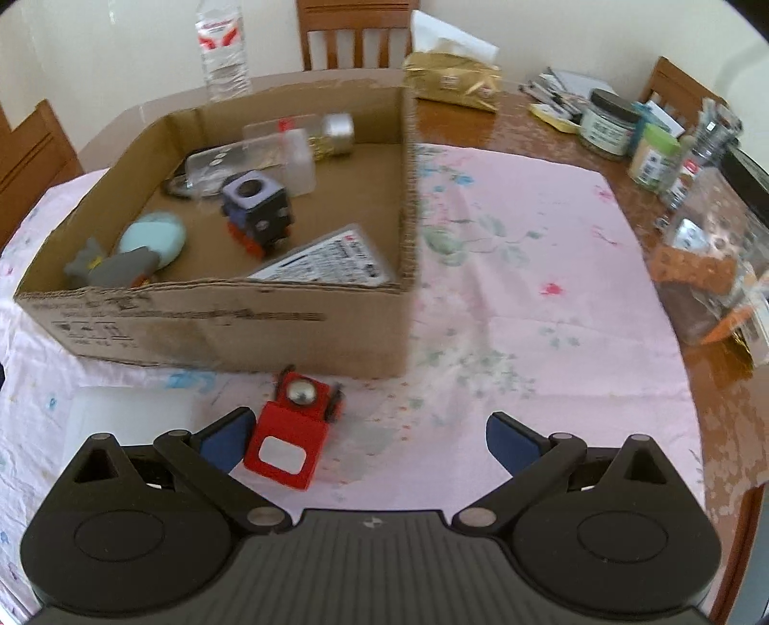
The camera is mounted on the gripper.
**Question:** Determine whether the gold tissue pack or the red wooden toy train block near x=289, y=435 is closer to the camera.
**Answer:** red wooden toy train block

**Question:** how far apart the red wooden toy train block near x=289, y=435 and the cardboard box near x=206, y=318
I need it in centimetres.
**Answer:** 7

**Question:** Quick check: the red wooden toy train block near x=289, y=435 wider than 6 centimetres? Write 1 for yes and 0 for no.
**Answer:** 0

